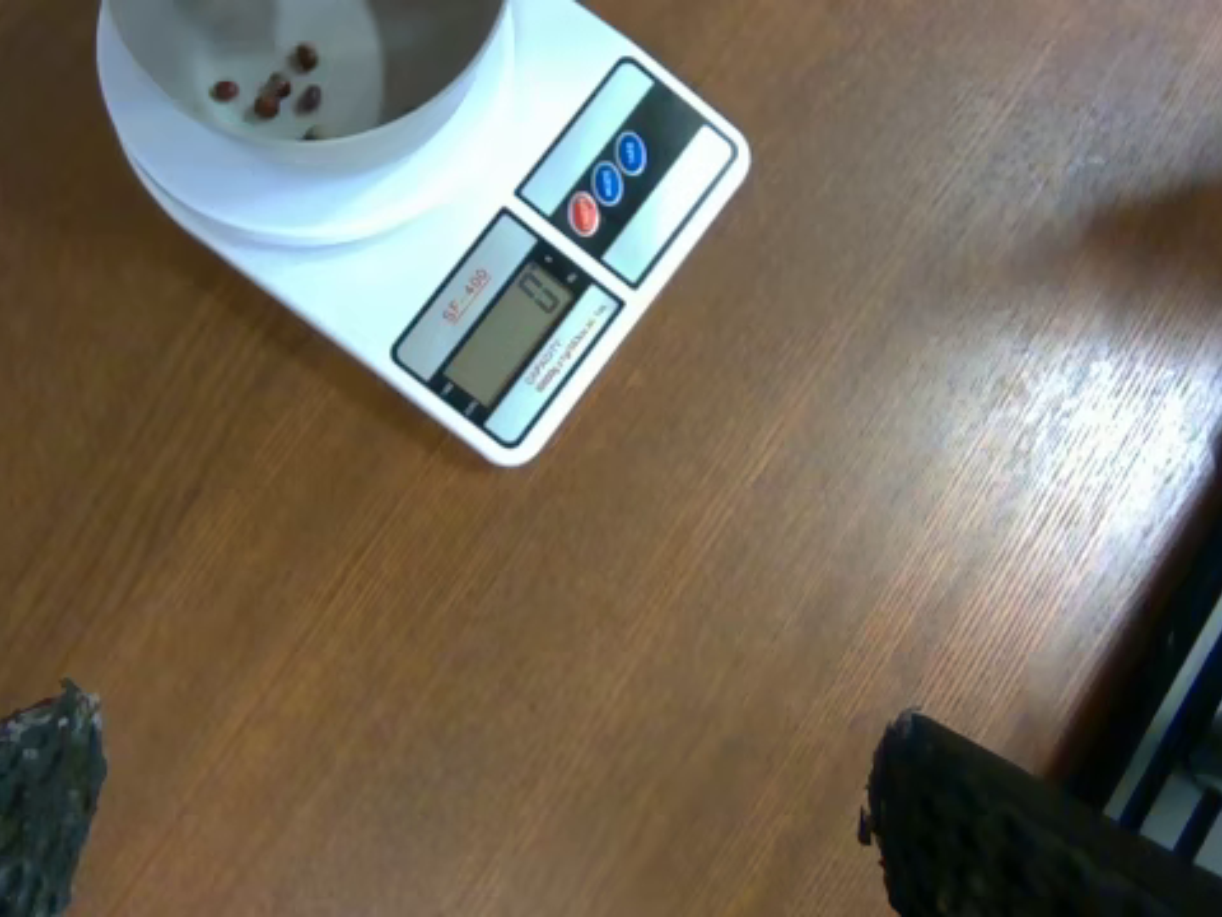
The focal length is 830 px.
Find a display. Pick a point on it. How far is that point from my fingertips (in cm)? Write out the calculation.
Where the fingertips would meet: pixel (491, 752), depth: about 9.5 cm
Display: pixel (525, 314), depth: about 29.3 cm
Ahead = object depth - fingertip depth = 29.3 - 9.5 = 19.8 cm
Right of the fingertips: about 1.0 cm
Down from the fingertips: about -8.5 cm
Distance = sqrt(ahead^2 + right^2 + down^2) = sqrt(19.8^2 + 1.0^2 + (-8.5)^2) = 21.6 cm
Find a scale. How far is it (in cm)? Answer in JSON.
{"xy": [474, 258], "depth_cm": 29.2}
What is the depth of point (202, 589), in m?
0.298
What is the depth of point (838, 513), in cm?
30.6
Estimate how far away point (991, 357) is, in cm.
31.3
